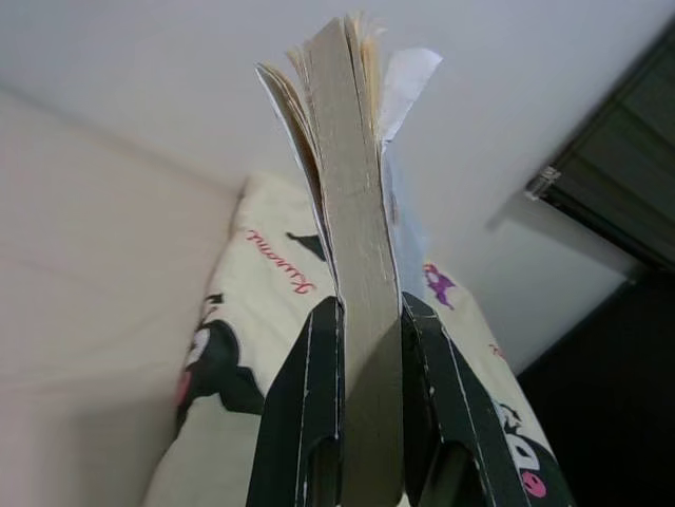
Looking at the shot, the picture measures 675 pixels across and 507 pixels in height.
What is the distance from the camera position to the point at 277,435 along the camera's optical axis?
0.215 ft

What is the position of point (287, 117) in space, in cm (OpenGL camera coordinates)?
(-1.5, 3.8, -12.2)

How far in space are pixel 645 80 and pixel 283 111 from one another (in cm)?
103.0

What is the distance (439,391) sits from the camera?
72 millimetres

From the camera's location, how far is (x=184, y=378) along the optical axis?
18.66 inches

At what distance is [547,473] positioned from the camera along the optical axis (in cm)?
68.1

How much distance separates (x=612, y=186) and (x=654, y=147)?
11.4cm

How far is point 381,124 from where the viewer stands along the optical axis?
0.12 m

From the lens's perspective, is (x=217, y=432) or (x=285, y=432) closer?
(x=285, y=432)

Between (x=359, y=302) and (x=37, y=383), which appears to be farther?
(x=37, y=383)

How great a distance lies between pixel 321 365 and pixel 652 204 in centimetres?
123.0

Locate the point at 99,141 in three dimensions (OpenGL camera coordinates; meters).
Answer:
(-0.467, 0.212, -0.819)

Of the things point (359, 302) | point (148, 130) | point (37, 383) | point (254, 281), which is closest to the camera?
point (359, 302)

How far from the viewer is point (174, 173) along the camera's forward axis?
2.759 feet

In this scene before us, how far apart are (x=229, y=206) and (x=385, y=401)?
0.81 meters

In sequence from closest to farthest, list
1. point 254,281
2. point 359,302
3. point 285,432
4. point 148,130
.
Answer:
point 285,432
point 359,302
point 254,281
point 148,130

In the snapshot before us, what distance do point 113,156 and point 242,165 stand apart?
0.24 metres

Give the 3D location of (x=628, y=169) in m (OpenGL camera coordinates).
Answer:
(0.657, 0.185, -0.967)

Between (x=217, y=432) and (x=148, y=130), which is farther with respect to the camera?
(x=148, y=130)

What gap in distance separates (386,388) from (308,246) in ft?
2.38

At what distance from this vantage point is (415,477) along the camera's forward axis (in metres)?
0.08

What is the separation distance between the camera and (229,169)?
869 mm

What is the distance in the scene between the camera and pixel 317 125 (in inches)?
4.61
